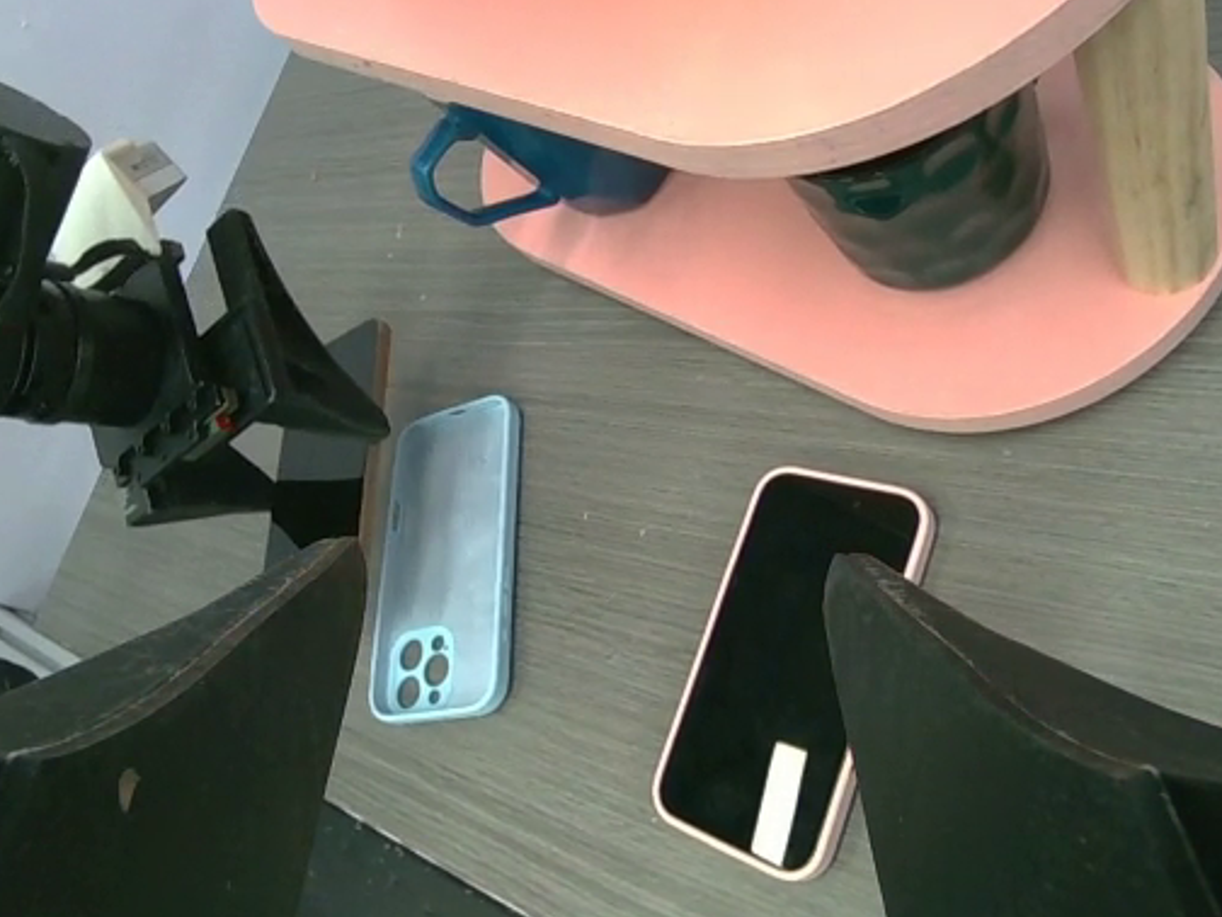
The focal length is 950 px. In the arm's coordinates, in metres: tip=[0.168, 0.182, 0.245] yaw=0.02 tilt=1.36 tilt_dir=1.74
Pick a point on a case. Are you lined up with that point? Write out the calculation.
Case: pixel (442, 564)
Where the gripper would land if lowered straight down: (975, 760)
Offset right in the picture ≈ -0.248 m
Offset up in the picture ≈ 0.115 m
Picture right, in the arm's axes = (cos(yaw), sin(yaw)) = (cos(0.02), sin(0.02)) = (1.000, 0.020)
Picture up, in the arm's axes = (-sin(yaw), cos(yaw)) = (-0.020, 1.000)
Move = offset right × picture right + offset up × picture up = -0.248 × (1.000, 0.020) + 0.115 × (-0.020, 1.000) = (-0.250, 0.110) m
New position = tip + move = (0.168, 0.182) + (-0.250, 0.110) = (-0.082, 0.292) m
Distance to move = √((-0.250)² + 0.110²) = 0.273 m
Lined up (within 0.02 m)? 0.273 ≥ 0.02, so no
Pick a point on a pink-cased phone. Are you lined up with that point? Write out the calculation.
Pink-cased phone: pixel (794, 665)
Where the gripper would land if lowered straight down: (975, 760)
Offset right in the picture ≈ -0.058 m
Offset up in the picture ≈ 0.038 m
Picture right, in the arm's axes = (cos(yaw), sin(yaw)) = (cos(0.02), sin(0.02)) = (1.000, 0.020)
Picture up, in the arm's axes = (-sin(yaw), cos(yaw)) = (-0.020, 1.000)
Move = offset right × picture right + offset up × picture up = -0.058 × (1.000, 0.020) + 0.038 × (-0.020, 1.000) = (-0.059, 0.037) m
New position = tip + move = (0.168, 0.182) + (-0.059, 0.037) = (0.109, 0.219) m
Distance to move = √((-0.059)² + 0.037²) = 0.070 m
Lined up (within 0.02 m)? 0.070 ≥ 0.02, so no
